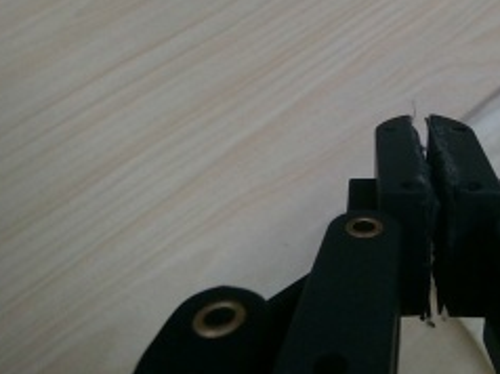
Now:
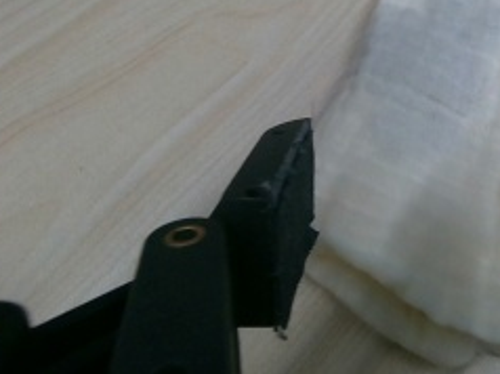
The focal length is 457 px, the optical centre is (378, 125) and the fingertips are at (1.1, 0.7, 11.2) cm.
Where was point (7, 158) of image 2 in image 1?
[230, 229]
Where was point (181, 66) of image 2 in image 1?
[365, 161]
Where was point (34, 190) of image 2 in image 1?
[251, 259]
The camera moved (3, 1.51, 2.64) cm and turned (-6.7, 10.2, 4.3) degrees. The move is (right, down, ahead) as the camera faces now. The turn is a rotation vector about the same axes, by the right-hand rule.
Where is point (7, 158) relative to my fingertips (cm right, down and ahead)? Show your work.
Match in image 1: (230, 229)
Lens distortion: small
With the camera's turn undone = (230, 229) rotated by (6.7, -10.2, -4.3) degrees = (145, 194)
Parallax in x = 145 - 7 = 138 px
Pixels from centre = 145 - 378 = -233 px
Depth = (focal length × move right - pixels from centre × move ahead) / parallax = (457 × 3 - (-233) × 2.64) / 138 = (1371 - (-615.12)) / 138 = 1986.12 / 138 = 14.4 cm
Right of the camera ≈ -11.9 cm
Down from the camera ≈ 1.1 cm
Offset = (right, down, depth) - fingertips = (-11.9, 1.1, 14.4) - (1.1, 0.7, 11.2) = (-13.0, 0.4, 3.2) cm
Is that point where the fingertips would close? no
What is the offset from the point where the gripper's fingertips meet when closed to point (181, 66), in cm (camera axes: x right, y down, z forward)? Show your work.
Match in image 1: (365, 161)
Lens distortion: small
With the camera's turn undone = (365, 161) rotated by (6.7, -10.2, -4.3) degrees = (283, 112)
Parallax in x = 283 - 181 = 102 px
Pixels from centre = 283 - 378 = -95 px
Depth = (focal length × move right - pixels from centre × move ahead) / parallax = (457 × 3 - (-95) × 2.64) / 102 = (1371 - (-250.8)) / 102 = 1621.8 / 102 = 15.9 cm
Right of the camera = (x - centre x) × depth / focal length = (181 - 378) × 15.9 / 457 = -6.9 cm
Down from the camera = (y - centre y) × depth / focal length = (66 - 125) × 15.9 / 457 = -2.1 cm
Offset = (right, down, depth) - fingertips = (-6.9, -2.1, 15.9) - (1.1, 0.7, 11.2) = (-8.0, -2.8, 4.7) cm
Is that point where the fingertips would close? no
